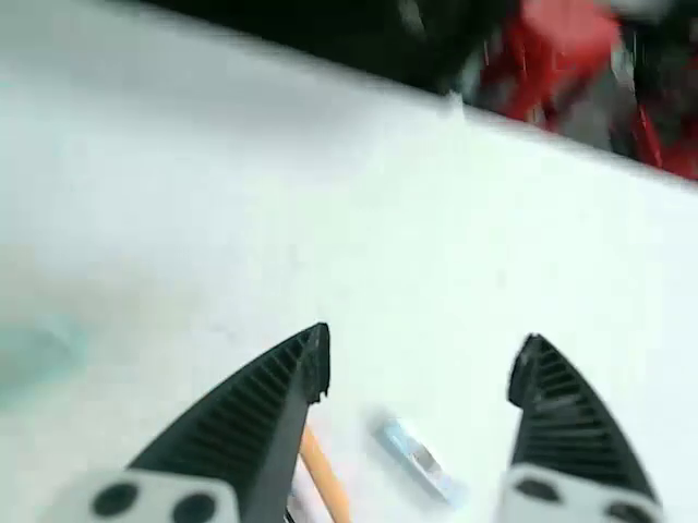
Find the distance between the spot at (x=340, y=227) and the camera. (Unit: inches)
13.9 inches
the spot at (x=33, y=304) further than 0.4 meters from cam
No
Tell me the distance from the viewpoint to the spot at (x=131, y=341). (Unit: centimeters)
28.1 centimeters
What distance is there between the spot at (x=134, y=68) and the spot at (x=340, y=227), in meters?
0.206 meters
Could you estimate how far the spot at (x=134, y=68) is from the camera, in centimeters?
38.3 centimeters
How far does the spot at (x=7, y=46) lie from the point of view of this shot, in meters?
0.368 meters
